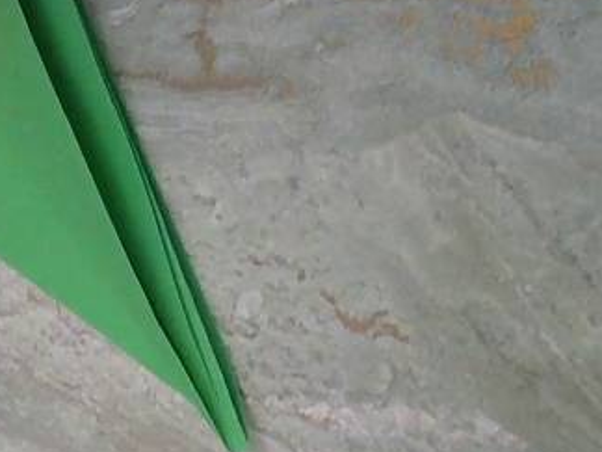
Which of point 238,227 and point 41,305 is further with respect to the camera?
point 41,305

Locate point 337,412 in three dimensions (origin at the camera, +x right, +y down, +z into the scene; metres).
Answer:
(0.006, 0.032, 0.125)

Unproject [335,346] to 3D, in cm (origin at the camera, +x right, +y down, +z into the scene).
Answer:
(0.6, 2.0, 12.3)

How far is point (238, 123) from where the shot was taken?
0.410ft

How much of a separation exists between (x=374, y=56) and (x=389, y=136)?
1.2 centimetres

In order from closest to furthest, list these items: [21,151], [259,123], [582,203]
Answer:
[582,203] < [259,123] < [21,151]

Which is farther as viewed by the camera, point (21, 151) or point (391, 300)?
point (21, 151)

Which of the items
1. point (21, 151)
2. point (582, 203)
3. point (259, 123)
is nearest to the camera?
point (582, 203)

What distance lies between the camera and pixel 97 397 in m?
0.159

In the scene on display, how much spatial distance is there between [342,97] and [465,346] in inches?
1.65

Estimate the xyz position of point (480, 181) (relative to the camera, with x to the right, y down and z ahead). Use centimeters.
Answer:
(2.5, -0.6, 10.5)

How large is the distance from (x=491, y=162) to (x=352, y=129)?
0.072ft

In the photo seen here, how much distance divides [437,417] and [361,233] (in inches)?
1.22

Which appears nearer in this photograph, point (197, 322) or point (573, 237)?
point (573, 237)

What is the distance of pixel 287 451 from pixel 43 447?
0.250 ft

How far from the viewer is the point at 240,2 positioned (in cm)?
12.0

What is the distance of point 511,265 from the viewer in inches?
4.13

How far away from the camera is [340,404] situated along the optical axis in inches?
4.89

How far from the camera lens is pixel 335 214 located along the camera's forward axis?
0.118 m

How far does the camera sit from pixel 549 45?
0.320ft

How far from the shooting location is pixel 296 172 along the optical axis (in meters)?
0.121

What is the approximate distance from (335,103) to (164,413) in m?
0.075

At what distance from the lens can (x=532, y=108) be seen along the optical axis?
0.100 m
